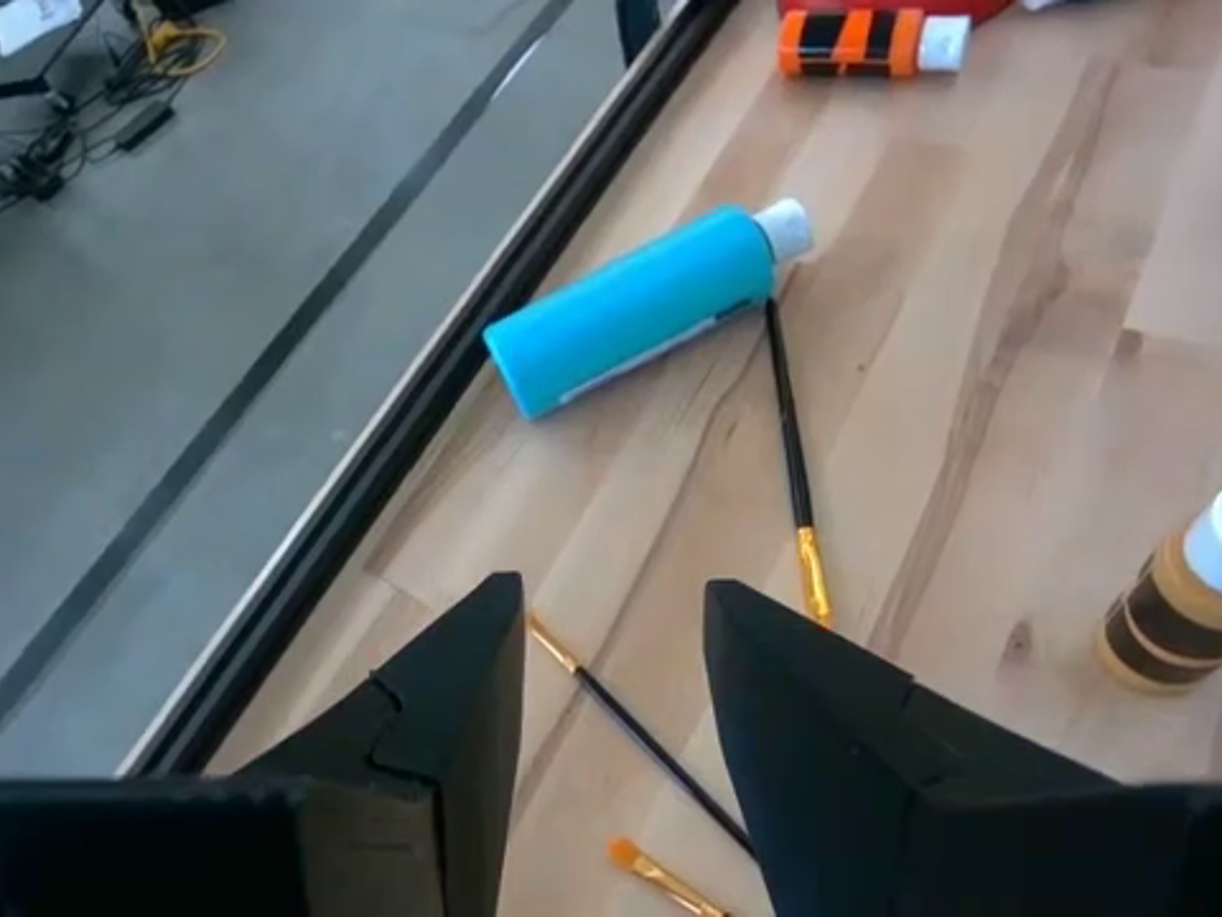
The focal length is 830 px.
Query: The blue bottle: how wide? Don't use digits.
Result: Two inches.
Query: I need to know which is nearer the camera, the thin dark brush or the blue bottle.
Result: The thin dark brush.
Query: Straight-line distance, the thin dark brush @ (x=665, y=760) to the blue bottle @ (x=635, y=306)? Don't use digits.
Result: Eight inches.
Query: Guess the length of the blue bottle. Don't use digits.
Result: Six inches.
